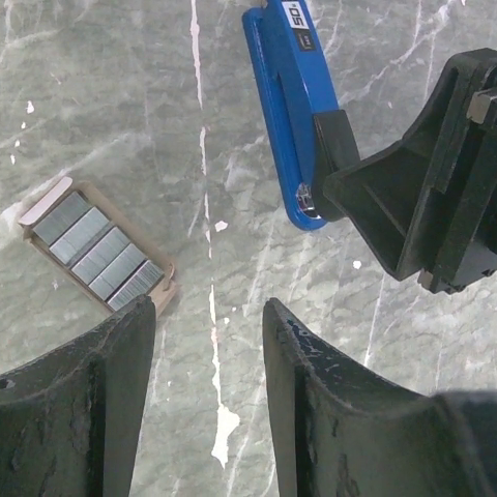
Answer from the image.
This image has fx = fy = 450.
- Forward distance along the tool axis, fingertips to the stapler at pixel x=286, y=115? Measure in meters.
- 0.176 m.
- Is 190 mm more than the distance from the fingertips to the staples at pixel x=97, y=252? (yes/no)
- Yes.
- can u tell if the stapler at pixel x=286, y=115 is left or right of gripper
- Right.
